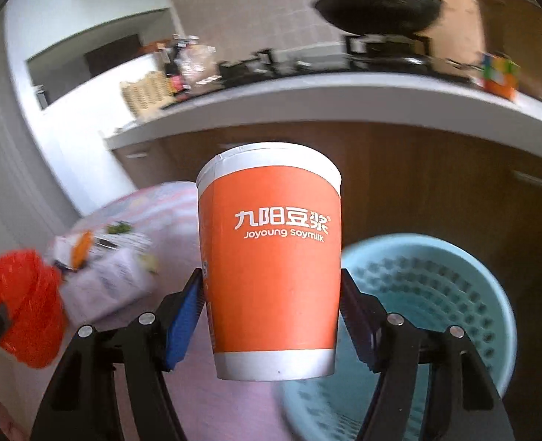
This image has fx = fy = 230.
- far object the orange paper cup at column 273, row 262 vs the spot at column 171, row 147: the spot at column 171, row 147
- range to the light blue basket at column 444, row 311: 24.3 cm
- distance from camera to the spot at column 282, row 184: 9.5 cm
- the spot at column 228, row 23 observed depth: 69.6 cm
